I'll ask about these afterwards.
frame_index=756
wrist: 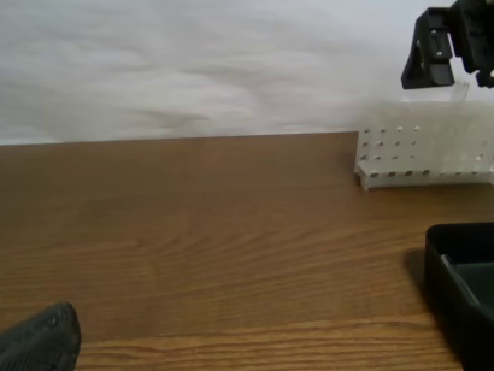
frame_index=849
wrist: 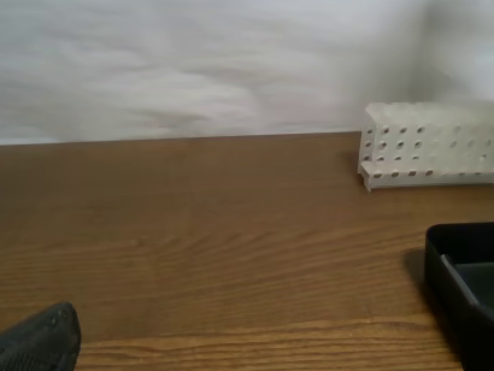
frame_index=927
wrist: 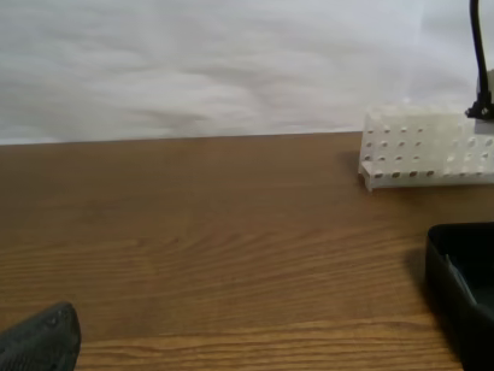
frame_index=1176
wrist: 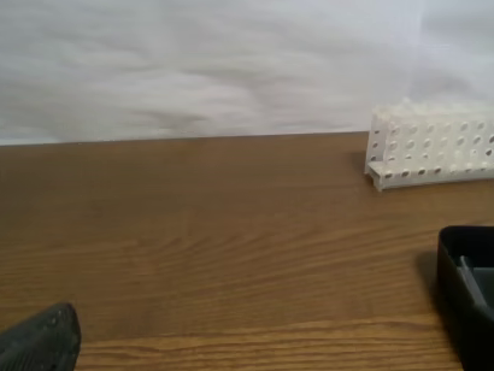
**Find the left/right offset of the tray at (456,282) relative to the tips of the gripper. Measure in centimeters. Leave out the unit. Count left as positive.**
-13.5

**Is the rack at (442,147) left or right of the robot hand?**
right

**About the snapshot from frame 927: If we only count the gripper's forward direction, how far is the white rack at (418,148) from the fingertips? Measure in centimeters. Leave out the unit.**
38.1

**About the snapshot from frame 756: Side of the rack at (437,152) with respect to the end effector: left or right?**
right

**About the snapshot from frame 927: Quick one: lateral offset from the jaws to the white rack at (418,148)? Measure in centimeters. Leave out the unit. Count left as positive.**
-16.0

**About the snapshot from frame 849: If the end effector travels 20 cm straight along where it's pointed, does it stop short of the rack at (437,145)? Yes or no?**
Yes

